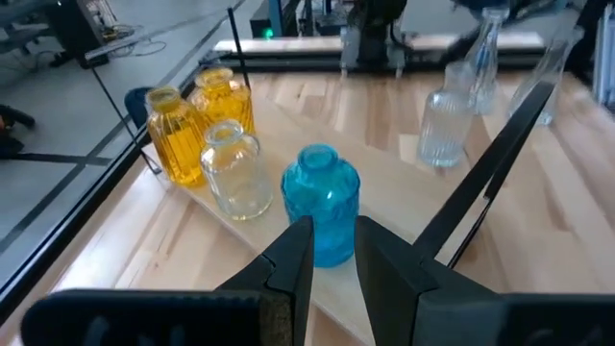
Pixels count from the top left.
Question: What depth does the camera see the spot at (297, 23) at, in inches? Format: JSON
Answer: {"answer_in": 94.4}

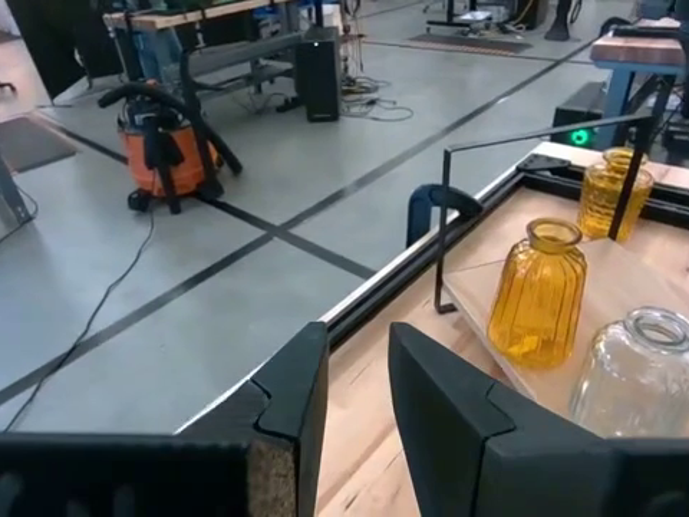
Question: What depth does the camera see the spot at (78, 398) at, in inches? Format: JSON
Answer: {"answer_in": 58.3}

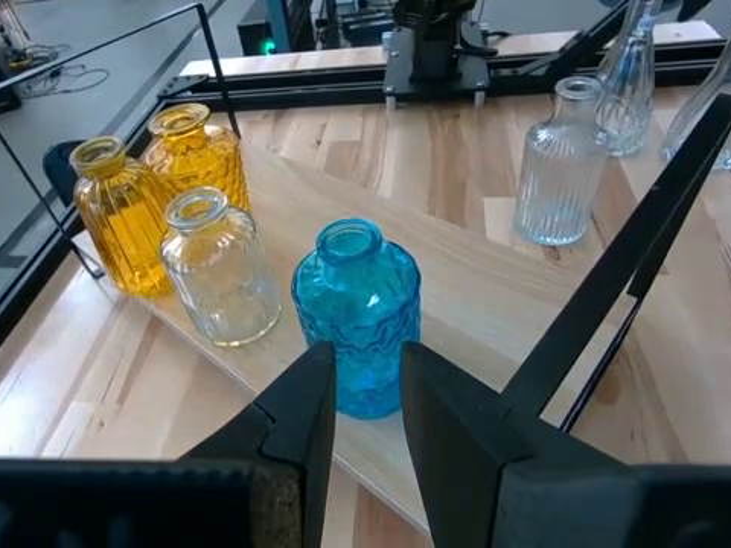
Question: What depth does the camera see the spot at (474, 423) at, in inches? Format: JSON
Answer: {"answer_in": 2.8}

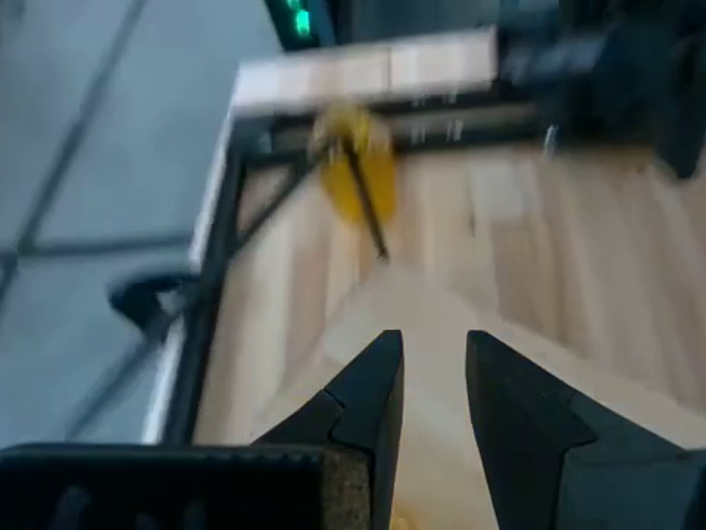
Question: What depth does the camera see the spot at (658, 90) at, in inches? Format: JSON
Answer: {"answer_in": 8.1}

